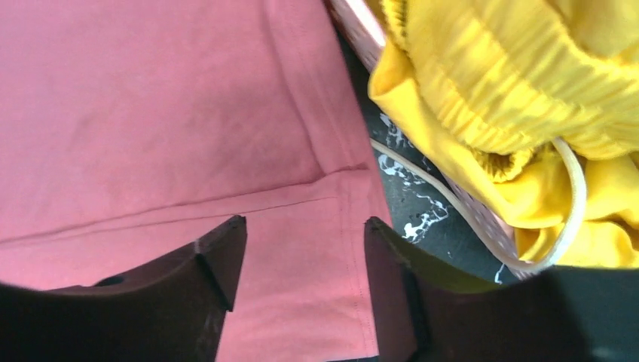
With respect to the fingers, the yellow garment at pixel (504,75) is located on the right.
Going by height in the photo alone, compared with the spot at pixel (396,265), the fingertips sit higher.
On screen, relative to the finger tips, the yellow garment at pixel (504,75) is higher.
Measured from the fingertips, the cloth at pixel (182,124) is 11.8 centimeters away.
